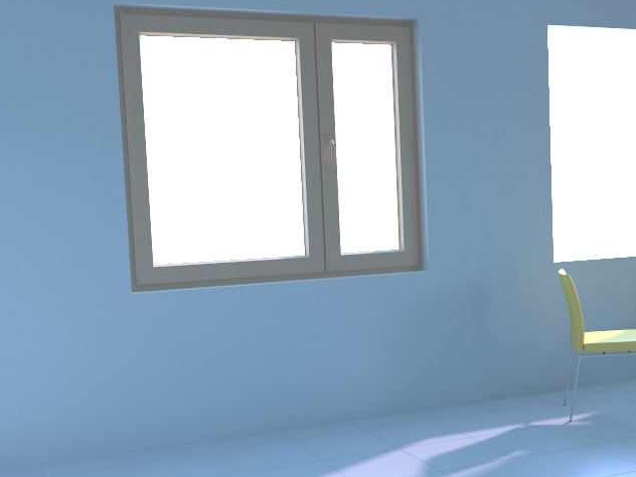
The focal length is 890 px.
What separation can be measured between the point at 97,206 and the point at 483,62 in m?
2.07

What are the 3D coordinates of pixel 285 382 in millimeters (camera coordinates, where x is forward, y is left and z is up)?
(4258, 155, -691)

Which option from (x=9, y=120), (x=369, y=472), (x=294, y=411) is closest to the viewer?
(x=369, y=472)

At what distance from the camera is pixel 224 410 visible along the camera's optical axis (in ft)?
13.6

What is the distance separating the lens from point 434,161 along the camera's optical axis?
4.51 metres

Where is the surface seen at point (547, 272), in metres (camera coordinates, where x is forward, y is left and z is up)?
(4.75, -1.24, -0.18)

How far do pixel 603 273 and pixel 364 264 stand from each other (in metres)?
1.42

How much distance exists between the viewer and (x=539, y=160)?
15.5ft

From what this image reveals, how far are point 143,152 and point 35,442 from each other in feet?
4.41

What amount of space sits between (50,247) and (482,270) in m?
2.12

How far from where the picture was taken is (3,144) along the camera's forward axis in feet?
12.5

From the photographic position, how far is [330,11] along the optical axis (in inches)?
170

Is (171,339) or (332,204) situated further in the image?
(332,204)

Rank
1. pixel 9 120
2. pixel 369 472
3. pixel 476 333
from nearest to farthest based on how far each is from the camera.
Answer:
pixel 369 472 < pixel 9 120 < pixel 476 333

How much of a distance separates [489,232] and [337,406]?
3.94 ft

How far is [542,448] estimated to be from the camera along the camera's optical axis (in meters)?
3.70

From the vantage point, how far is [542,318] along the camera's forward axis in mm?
4746

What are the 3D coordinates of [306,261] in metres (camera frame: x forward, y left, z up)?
(4.34, 0.05, -0.11)

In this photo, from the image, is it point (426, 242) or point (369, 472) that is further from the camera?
point (426, 242)

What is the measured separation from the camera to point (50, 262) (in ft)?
12.8

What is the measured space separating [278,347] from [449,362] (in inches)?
36.6

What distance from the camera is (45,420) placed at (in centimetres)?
389

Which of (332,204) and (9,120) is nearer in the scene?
(9,120)
